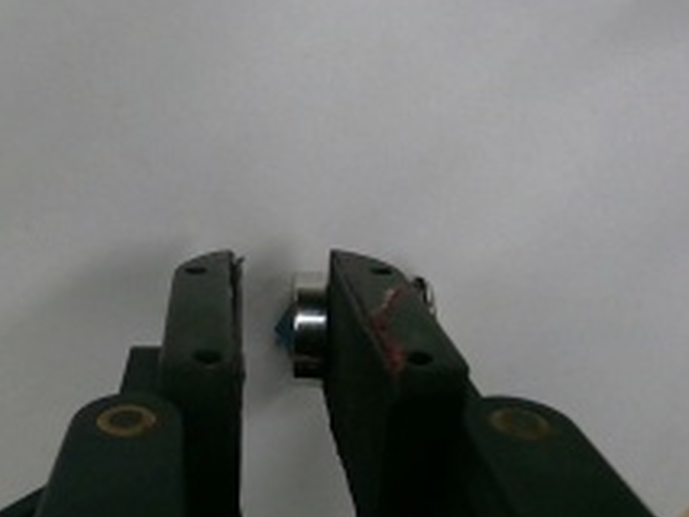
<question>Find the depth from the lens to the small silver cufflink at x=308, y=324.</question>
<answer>9.4 cm from the camera.</answer>
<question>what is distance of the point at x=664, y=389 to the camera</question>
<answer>Roughly 13.6 cm.</answer>
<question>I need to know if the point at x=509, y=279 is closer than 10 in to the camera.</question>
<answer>yes</answer>
